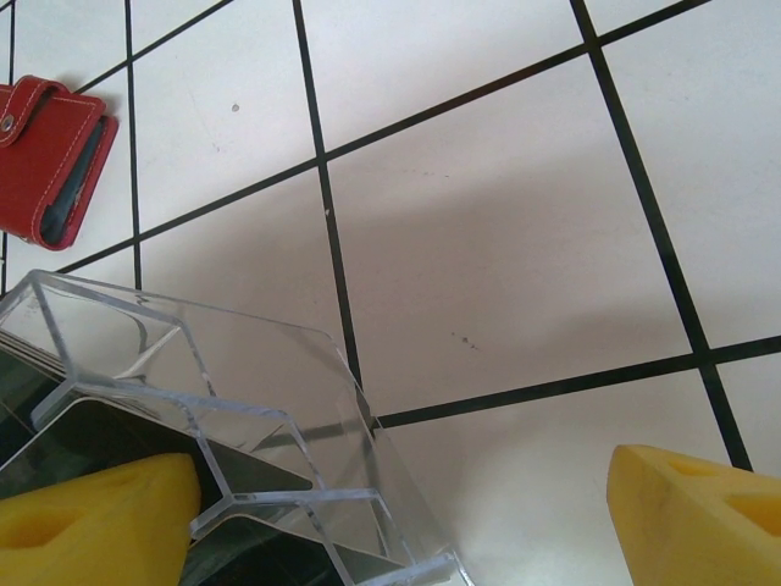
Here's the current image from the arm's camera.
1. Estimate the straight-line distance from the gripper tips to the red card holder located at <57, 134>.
24.4 cm
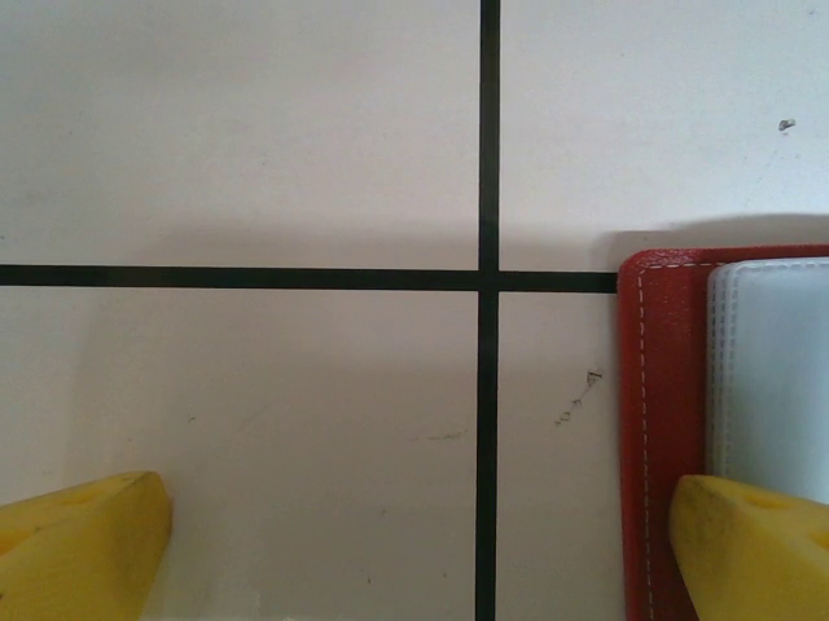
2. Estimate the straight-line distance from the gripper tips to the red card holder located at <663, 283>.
6.0 cm
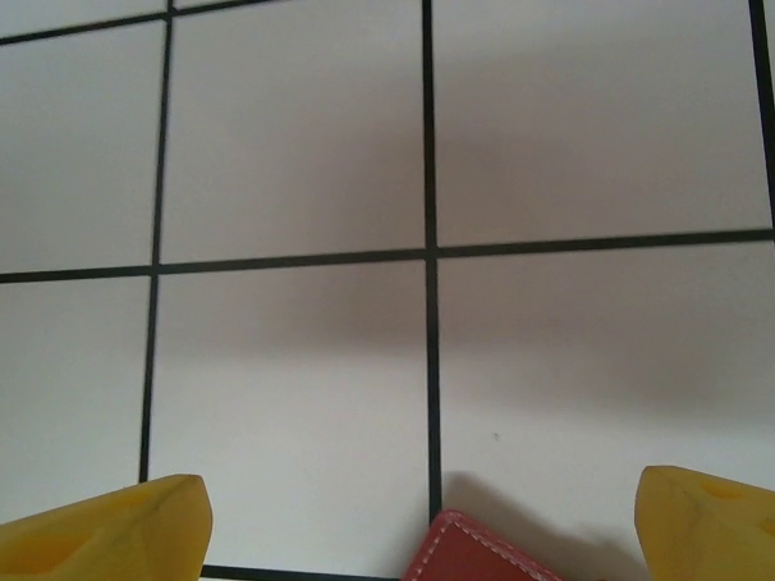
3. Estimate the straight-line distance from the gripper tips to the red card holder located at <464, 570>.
5.6 cm
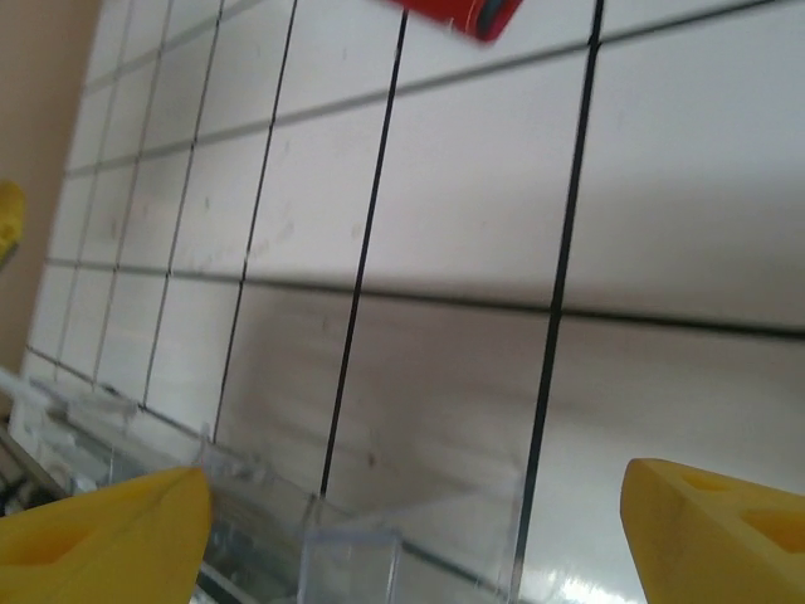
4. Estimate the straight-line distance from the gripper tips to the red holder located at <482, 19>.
18.7 cm
